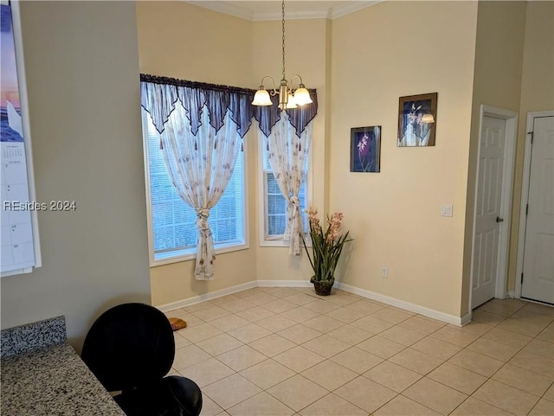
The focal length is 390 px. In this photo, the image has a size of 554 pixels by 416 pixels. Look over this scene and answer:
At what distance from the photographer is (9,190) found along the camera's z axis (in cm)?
144

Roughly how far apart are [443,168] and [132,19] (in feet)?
10.1

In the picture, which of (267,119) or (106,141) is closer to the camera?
(106,141)

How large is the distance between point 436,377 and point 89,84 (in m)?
2.94

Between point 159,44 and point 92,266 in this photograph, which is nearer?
point 92,266

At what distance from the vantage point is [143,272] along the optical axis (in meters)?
1.86

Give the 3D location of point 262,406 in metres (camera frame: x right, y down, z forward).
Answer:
(-0.09, 1.31, 2.54)

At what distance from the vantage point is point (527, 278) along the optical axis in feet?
14.6

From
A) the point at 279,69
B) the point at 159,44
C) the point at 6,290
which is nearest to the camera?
the point at 6,290

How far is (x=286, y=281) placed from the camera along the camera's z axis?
498 centimetres

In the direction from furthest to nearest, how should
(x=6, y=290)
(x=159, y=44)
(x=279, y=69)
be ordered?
(x=279, y=69) → (x=159, y=44) → (x=6, y=290)

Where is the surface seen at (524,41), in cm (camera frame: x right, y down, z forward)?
(270, -181, 421)

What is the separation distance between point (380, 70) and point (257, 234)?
2411 millimetres

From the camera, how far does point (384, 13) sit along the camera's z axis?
410 cm

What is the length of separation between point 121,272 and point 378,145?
3.25m

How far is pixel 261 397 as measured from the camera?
264 centimetres

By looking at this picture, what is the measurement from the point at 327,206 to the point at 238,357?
2.31m

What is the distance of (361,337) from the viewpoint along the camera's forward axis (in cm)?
353

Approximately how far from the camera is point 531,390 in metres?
2.72

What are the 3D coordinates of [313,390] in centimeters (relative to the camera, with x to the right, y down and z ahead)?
(26, 129, 272)

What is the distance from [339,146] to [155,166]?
2.16 metres

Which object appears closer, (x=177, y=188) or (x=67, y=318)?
(x=67, y=318)

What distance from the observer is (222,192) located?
446 centimetres
